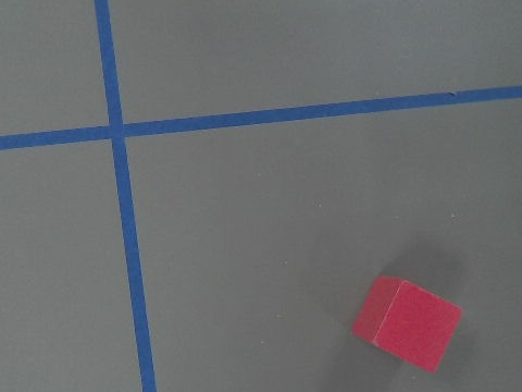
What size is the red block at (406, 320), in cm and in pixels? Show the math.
Real size ≈ 6.4 cm
Edge pixels: (366, 301), (448, 340)
Size in pixels = sqrt((448 - 366)^2 + (340 - 301)^2) = 91 px
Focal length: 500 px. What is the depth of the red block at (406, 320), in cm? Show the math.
Depth = focal length * real size / size in pixels = 500 * 6.4 / 91 = 35.2 cm
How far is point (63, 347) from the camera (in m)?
0.372
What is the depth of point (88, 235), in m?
0.375
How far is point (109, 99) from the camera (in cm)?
37.8
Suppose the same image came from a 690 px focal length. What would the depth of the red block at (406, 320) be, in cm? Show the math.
Depth = focal length * real size / size in pixels = 690 * 6.4 / 91 = 48.5 cm
